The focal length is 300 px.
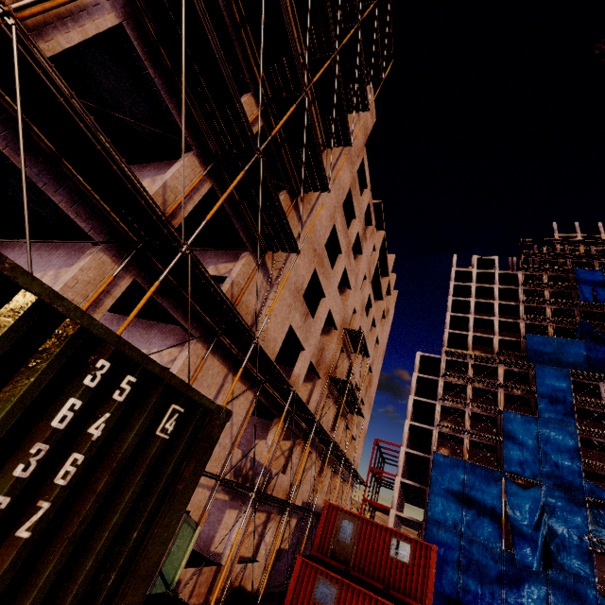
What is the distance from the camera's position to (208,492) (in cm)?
1112

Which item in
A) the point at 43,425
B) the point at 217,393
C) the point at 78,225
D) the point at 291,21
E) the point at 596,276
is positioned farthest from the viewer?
the point at 596,276

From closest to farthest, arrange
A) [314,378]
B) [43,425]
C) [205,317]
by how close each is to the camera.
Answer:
[43,425]
[205,317]
[314,378]

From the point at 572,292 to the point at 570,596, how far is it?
45.7 metres

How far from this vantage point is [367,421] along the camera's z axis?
36.8 m

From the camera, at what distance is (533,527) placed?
33938mm

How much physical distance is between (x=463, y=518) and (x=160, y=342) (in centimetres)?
4286

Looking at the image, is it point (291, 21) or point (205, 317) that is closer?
point (205, 317)

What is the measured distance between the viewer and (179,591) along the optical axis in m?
10.3

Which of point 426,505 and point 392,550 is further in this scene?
point 426,505

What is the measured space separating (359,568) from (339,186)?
21.8 metres

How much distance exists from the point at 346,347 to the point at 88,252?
68.8 feet

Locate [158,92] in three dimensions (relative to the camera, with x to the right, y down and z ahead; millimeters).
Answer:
(-3686, -5378, 7734)

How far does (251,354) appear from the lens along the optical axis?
36.4ft

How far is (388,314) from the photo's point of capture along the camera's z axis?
138 ft

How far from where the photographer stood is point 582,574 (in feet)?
102

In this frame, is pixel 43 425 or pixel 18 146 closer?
pixel 43 425

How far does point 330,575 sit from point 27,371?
1758 cm

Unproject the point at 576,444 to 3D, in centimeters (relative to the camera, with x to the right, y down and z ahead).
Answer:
(3384, 1759, 3741)

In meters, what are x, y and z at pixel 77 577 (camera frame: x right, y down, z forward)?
(-1.37, 1.67, 1.84)

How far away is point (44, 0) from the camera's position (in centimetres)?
412

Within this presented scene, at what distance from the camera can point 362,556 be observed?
15914 millimetres

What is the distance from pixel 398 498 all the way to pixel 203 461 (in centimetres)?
5143
